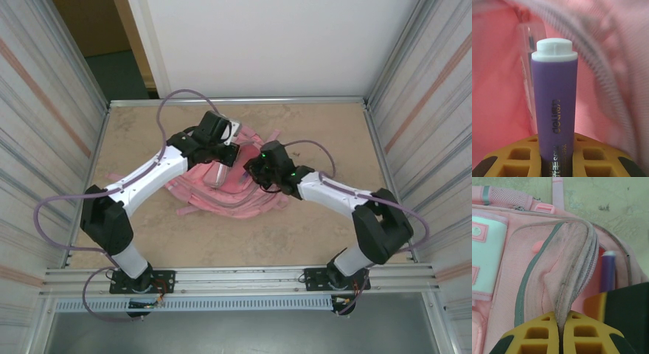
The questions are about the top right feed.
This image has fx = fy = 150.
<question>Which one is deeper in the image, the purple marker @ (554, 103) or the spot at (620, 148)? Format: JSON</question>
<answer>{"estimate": "spot at (620, 148)"}</answer>
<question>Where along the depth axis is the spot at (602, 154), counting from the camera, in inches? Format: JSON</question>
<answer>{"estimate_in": 2.8}</answer>
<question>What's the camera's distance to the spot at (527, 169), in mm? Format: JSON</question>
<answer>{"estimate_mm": 57}</answer>
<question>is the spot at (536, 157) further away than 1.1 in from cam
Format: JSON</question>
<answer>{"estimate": true}</answer>
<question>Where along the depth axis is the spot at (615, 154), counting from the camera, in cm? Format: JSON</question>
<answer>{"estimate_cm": 6.5}</answer>
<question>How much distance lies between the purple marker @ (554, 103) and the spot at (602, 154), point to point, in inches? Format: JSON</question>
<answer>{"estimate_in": 1.5}</answer>
